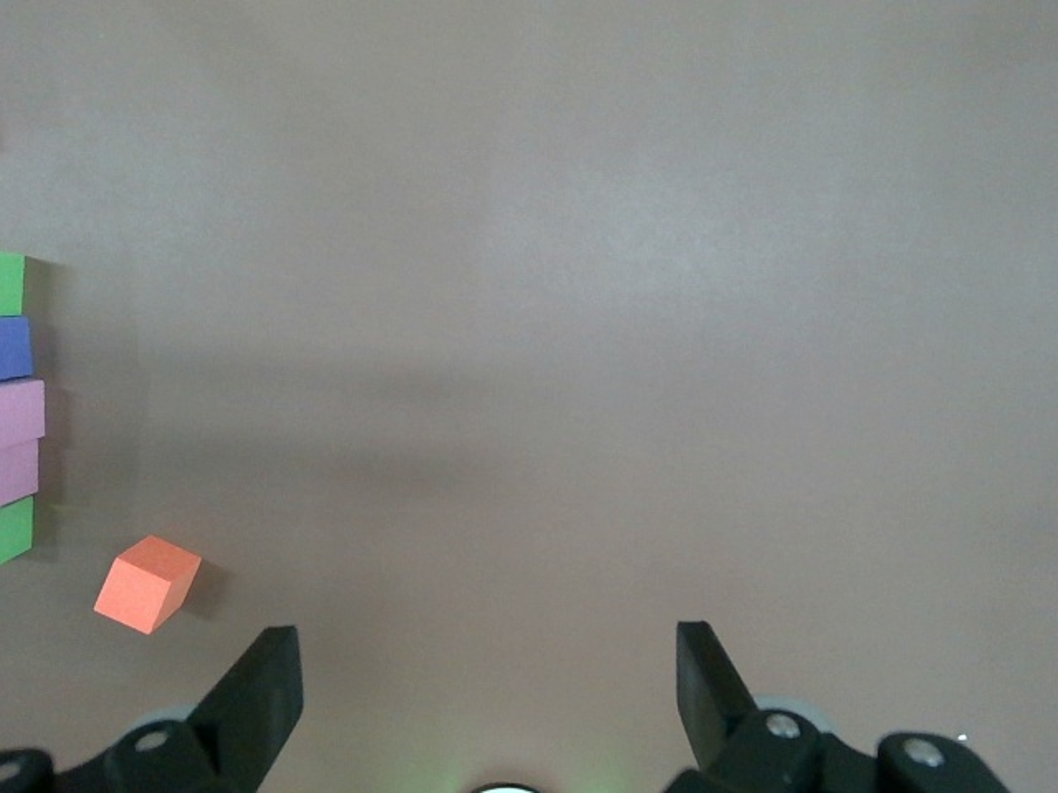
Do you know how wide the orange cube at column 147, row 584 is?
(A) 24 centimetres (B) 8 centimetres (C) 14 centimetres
B
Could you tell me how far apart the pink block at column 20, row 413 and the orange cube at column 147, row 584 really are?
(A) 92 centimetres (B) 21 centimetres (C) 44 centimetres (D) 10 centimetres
B
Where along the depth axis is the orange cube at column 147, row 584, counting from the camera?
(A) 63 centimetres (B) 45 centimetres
A
